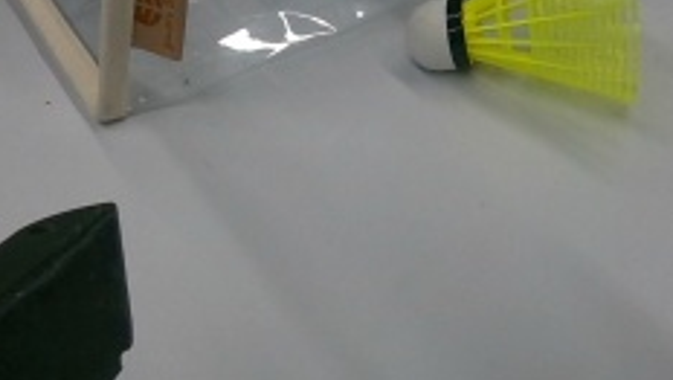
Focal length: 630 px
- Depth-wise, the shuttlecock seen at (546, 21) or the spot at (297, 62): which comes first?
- The shuttlecock seen at (546, 21).
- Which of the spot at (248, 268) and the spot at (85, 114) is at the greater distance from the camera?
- The spot at (85, 114).
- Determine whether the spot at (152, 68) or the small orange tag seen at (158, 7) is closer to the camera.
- The small orange tag seen at (158, 7).
